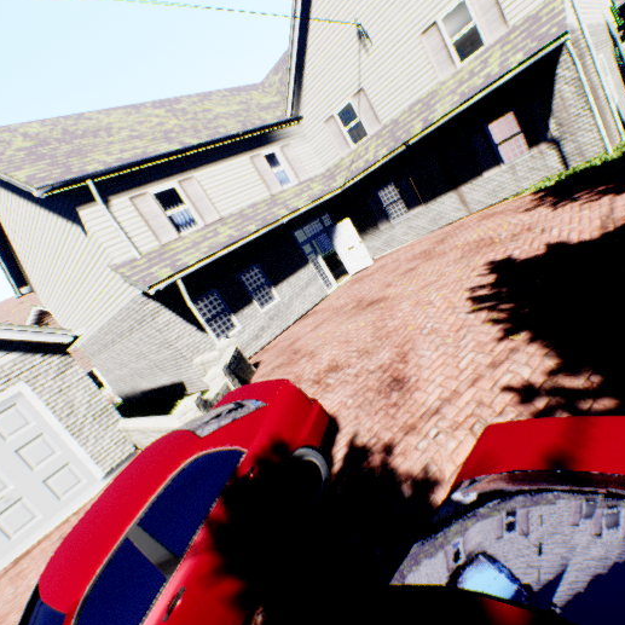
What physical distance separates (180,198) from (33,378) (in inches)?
274

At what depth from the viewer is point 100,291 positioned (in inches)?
533

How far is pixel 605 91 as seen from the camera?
35.2 feet

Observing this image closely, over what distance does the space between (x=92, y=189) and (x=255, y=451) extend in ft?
33.7

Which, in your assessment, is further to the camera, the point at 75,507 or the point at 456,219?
the point at 456,219

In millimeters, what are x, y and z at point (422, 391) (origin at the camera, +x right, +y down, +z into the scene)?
(1419, 1007, 4830)

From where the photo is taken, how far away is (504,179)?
13076 millimetres

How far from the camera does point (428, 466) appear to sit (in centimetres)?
384

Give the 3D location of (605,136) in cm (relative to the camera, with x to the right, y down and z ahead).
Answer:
(792, -477, 998)

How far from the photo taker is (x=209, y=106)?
1827 cm

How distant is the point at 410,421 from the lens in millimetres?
4517

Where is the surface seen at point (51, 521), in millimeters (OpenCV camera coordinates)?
(-6039, 4886, 9406)

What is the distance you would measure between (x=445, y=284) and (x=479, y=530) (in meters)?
6.66

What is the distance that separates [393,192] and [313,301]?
28.8 feet

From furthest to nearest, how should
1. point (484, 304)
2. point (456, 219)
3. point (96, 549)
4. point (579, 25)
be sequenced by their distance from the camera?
point (456, 219) > point (579, 25) > point (484, 304) > point (96, 549)

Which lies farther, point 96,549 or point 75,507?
point 75,507

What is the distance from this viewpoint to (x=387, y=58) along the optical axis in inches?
534

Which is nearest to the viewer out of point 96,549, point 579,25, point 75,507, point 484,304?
point 96,549

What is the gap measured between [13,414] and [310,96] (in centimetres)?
1480

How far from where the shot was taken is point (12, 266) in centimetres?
1787

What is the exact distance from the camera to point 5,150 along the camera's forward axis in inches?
510

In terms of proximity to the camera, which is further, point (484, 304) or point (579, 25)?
point (579, 25)

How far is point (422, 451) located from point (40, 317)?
122ft
